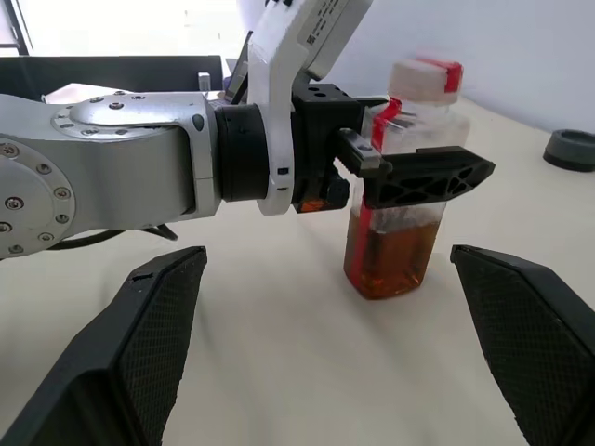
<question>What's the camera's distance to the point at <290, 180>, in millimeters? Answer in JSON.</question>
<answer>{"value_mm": 182}</answer>
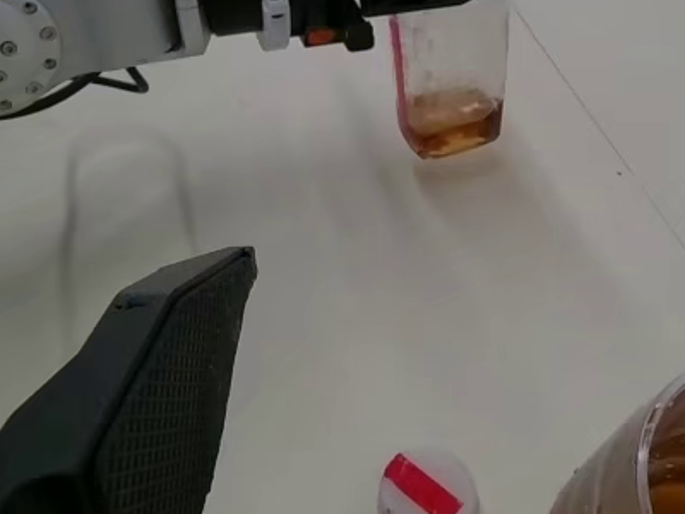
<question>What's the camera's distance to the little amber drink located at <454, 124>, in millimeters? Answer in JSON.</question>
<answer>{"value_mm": 397}</answer>
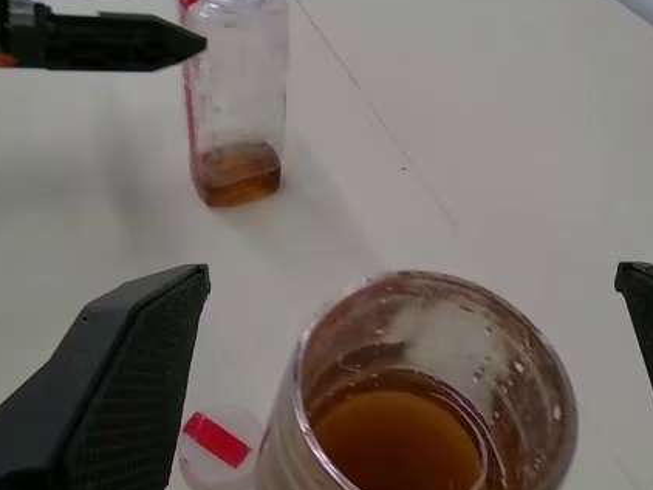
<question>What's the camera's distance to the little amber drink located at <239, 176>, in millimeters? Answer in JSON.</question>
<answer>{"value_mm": 392}</answer>
